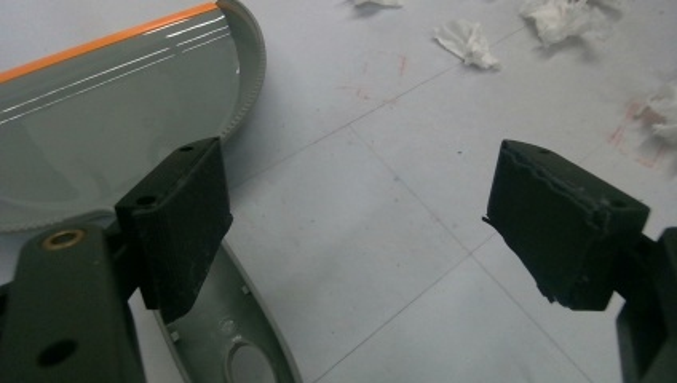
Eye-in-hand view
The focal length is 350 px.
Prompt: Determine whether the surface at 601,43 is positioned at a distance of less than 40 cm from the camera. (yes/no)
Response: Yes.

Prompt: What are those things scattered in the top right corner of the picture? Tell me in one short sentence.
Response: They are crumpled pieces of white paper or tissue.

Prompt: Could you estimate how far the dustpan seen at 102,120 is from the camera? Give it in centimeters.
Response: The camera is 19 cm from the dustpan seen at 102,120.

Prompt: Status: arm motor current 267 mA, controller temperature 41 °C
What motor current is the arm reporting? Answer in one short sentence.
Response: The arm motor current is 267 mA.

Prompt: Estimate depth: the surface at 436,300. Give it in centimeters.
Response: It's 15 cm away.

Prompt: Estimate the camera's range to the surface at 345,24. Give it in centimeters.
Response: Close to 24 cm.

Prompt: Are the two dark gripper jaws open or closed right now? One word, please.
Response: Open

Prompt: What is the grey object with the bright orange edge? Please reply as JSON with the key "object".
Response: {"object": "dustpan"}

